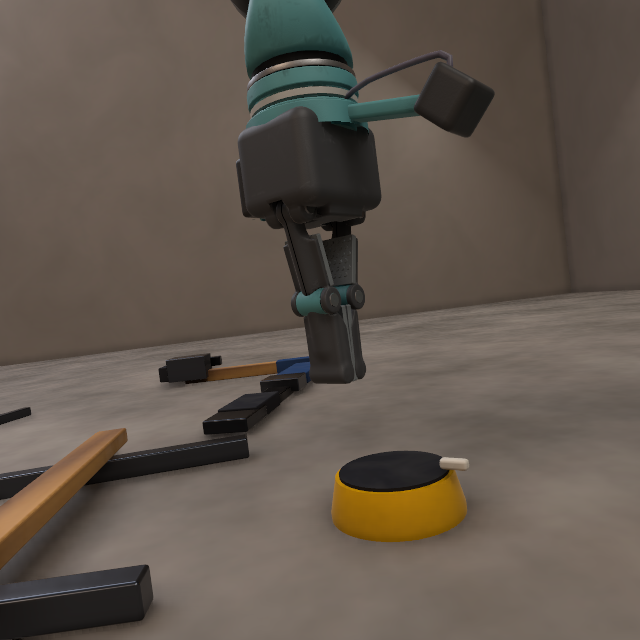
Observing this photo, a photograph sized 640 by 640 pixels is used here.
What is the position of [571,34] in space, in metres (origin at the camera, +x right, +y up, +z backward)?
(1.214, 1.378, -2.536)

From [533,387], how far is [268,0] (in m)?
0.498

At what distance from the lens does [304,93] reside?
0.272 m

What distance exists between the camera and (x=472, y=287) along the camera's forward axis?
2.742 metres

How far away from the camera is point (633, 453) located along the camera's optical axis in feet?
1.181

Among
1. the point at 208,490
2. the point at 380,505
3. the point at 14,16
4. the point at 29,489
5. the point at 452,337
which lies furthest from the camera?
the point at 14,16

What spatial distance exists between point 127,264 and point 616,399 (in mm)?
2399

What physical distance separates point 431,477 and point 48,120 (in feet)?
9.109

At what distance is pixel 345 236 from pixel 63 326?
2534 mm

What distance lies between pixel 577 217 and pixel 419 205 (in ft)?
2.628

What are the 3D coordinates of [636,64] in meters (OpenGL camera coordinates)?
(1.298, 1.048, -2.154)

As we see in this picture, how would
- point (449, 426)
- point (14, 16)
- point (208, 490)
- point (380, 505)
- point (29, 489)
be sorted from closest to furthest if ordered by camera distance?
point (380, 505) → point (29, 489) → point (208, 490) → point (449, 426) → point (14, 16)

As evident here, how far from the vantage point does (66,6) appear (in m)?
2.484

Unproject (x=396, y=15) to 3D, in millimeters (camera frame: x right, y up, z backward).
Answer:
(387, 1542, -2661)

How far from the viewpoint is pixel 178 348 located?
217.8 cm

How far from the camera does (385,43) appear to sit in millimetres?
2658

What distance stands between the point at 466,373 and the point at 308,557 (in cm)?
52.9

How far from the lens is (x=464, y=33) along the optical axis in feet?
8.866

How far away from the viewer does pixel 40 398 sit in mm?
1072

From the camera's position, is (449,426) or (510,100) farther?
(510,100)

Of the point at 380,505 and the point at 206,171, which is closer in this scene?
the point at 380,505

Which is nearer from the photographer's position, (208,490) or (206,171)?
(208,490)

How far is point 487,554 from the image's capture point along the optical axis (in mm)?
252
